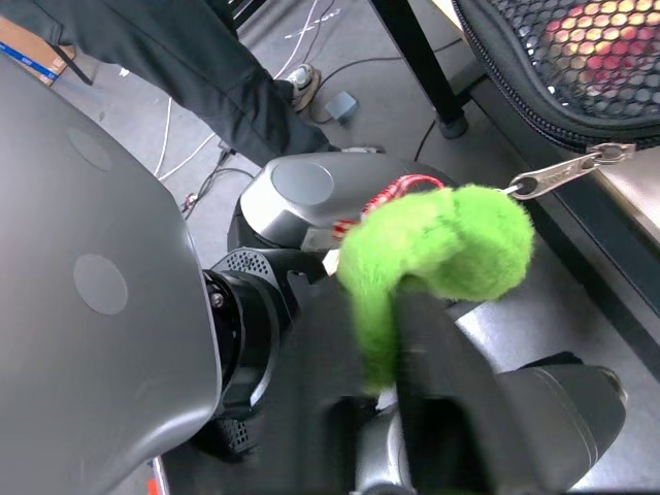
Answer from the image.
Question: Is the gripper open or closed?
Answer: Closed or nearly closed

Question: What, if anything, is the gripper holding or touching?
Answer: It is touching a fuzzy, bright green object, which seems to be held between its fingers.

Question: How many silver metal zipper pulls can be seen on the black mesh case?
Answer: One

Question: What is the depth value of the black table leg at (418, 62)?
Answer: 80.2 cm.

